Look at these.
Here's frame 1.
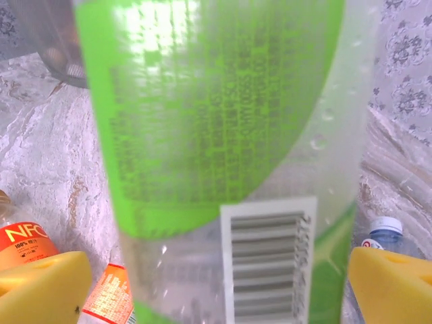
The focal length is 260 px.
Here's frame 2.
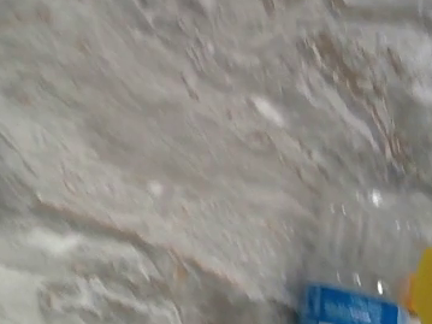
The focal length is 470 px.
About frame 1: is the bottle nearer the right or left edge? Left
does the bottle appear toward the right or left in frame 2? Right
